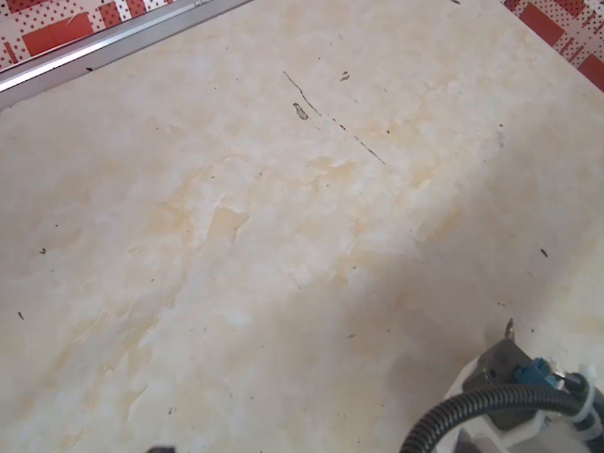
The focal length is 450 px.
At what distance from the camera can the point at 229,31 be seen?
0.50 meters

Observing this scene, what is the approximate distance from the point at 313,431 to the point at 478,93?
16.09 inches

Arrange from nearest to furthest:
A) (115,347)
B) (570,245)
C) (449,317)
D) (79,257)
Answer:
(115,347)
(79,257)
(449,317)
(570,245)

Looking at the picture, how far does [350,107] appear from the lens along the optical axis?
1.599 ft

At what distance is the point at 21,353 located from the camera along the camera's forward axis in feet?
1.07

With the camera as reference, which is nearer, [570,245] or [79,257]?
[79,257]

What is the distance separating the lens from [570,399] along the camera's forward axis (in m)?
0.22

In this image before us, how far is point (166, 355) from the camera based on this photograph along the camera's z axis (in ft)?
1.13

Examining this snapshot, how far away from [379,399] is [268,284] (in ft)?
0.41

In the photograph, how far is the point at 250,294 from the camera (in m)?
0.38

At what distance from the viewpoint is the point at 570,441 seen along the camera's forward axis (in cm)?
23.2

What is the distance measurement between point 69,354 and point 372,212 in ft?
0.91

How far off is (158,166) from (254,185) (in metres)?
0.09

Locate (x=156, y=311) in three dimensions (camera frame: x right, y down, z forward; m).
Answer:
(-0.113, 0.061, 0.357)

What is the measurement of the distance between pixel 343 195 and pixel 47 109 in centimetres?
28.1

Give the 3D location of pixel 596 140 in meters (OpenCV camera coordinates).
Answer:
(0.365, -0.100, 0.548)

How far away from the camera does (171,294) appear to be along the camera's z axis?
0.36 metres

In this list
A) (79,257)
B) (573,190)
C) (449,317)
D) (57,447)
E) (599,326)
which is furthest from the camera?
(573,190)

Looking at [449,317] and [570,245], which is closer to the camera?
[449,317]

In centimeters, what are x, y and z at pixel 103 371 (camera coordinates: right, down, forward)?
(-14.3, 9.7, 33.2)

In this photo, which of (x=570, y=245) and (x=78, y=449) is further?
(x=570, y=245)

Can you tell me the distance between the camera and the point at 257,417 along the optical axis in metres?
0.34

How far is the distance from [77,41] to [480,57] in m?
0.48
